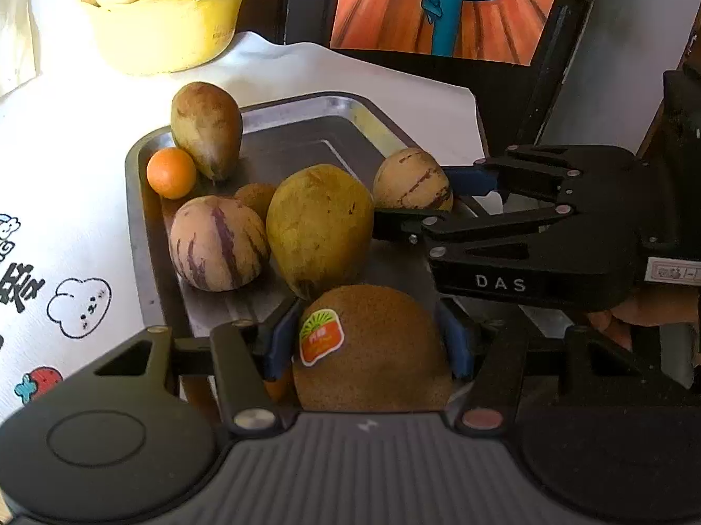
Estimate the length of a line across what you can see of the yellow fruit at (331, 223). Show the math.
Real span ≈ 5.3 cm
Edge pixels: (271, 249), (373, 206)
Apparent span = √((373 - 271)² + (249 - 206)²) = 111 px
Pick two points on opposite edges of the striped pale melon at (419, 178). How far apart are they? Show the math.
Real span ≈ 4.1 cm
Edge pixels: (375, 177), (448, 180)
Apparent span = √((448 - 375)² + (180 - 177)²) = 73 px
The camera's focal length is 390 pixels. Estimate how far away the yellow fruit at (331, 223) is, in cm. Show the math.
Depth = focal length · real span / apparent span = 390 · 5.3 / 111 = 18.6 cm
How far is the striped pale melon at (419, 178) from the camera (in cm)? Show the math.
Depth = focal length · real span / apparent span = 390 · 4.1 / 73 = 21.9 cm
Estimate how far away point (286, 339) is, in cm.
12.3
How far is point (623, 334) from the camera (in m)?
0.154
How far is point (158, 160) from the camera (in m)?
0.219
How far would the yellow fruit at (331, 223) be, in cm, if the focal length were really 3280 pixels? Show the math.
Depth = focal length · real span / apparent span = 3280 · 5.3 / 111 = 156.6 cm
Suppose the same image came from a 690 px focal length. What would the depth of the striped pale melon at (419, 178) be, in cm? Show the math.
Depth = focal length · real span / apparent span = 690 · 4.1 / 73 = 38.8 cm
